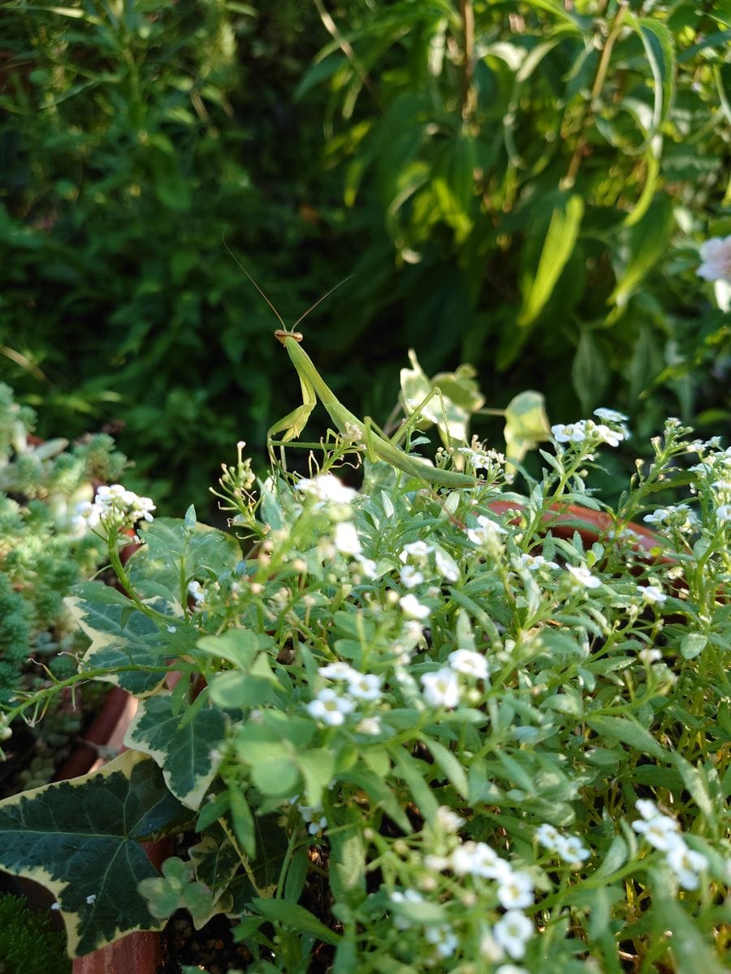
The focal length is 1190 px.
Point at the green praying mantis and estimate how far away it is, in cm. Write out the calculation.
Pixel: (345, 414)
Endpoints: (224, 243), (476, 486)
Apparent size = √((476 - 224)² + (486 - 243)²) = 350 px
Actual size ≈ 10.8 cm
Distance = focal length · actual size / apparent size = 1190 · 10.8 / 350 = 36.7 cm
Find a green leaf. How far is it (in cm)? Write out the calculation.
Pixel: (551, 257)
Endpoints: (523, 327), (577, 194)
Apparent size = √((577 - 523)² + (327 - 194)²) = 144 px
Actual size ≈ 6.5 cm
Distance = focal length · actual size / apparent size = 1190 · 6.5 / 144 = 53.7 cm
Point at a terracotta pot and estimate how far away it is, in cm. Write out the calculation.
Pixel: (590, 526)
Endpoints: (491, 501), (674, 559)
Apparent size = √((674 - 491)² + (559 - 501)²) = 192 px
Actual size ≈ 6.3 cm
Distance = focal length · actual size / apparent size = 1190 · 6.3 / 192 = 39.0 cm
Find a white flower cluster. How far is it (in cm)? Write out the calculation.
Pixel: (506, 893)
Endpoints: (424, 864), (533, 926)
Apparent size = √((533 - 424)² + (926 - 864)²) = 125 px
Actual size ≈ 2.6 cm
Distance = focal length · actual size / apparent size = 1190 · 2.6 / 125 = 24.8 cm
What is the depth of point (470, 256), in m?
0.60
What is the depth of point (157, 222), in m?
0.63
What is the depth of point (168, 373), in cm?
65.4
